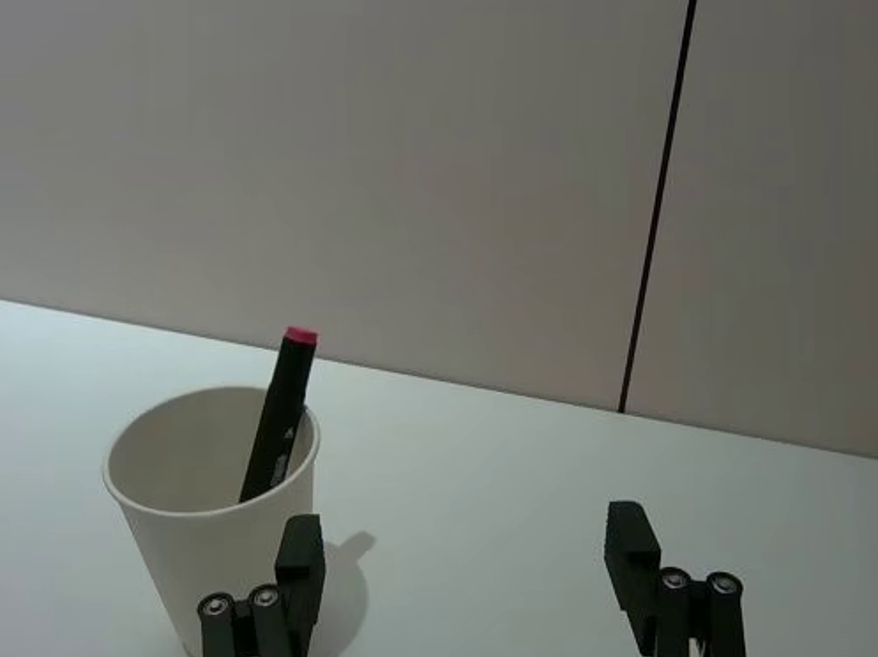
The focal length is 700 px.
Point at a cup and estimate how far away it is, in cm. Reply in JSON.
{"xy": [174, 470], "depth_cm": 32.7}
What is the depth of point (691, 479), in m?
0.46
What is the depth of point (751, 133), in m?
0.40
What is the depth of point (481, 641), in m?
0.35
